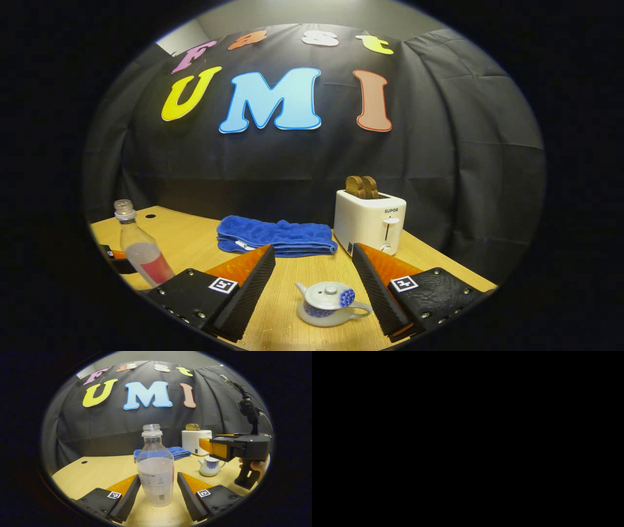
For the wooden bench @ [102, 470] and the teapot @ [210, 467], which is farther from the camera?
A. the teapot
B. the wooden bench

B

Is the point at [189, 458] nearer than 30 centimeters to the camera or not?
A. No
B. Yes

A

Tell me how far into the scene the point at [176, 390] sits, measured from the camera.
A. 107.4 centimeters
B. 52.2 centimeters
C. 221.0 centimeters
D. 25.3 centimeters

B

is the point at [100, 470] behind the point at [211, 423] depth-wise
A. Yes
B. No

B

Could you figure out which of the point at [134, 395] and the point at [97, 474] is farther away?
A. the point at [97, 474]
B. the point at [134, 395]

B

What is the distance between the camera and the point at [119, 464]?
A. 21.9 centimeters
B. 11.8 centimeters
C. 40.9 centimeters
D. 76.2 centimeters

C

